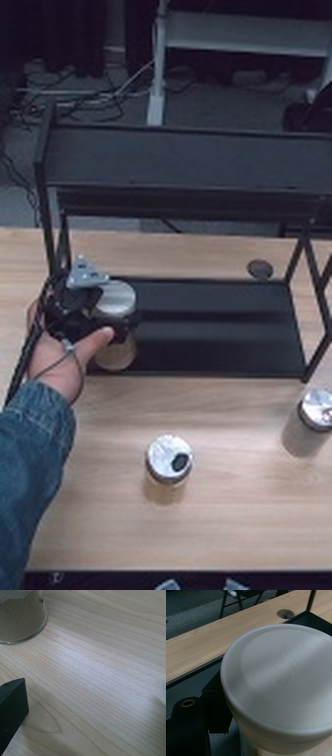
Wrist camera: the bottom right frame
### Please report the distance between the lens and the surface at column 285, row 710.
5.8cm.

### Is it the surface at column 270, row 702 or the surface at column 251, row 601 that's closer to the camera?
The surface at column 270, row 702.

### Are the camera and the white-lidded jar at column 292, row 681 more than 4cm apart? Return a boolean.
True

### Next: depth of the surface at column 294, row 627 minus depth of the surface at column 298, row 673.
2.4cm.

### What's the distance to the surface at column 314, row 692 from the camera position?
6.1cm.

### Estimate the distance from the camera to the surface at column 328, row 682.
6.4cm.

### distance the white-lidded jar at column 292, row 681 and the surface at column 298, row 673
0.6cm.

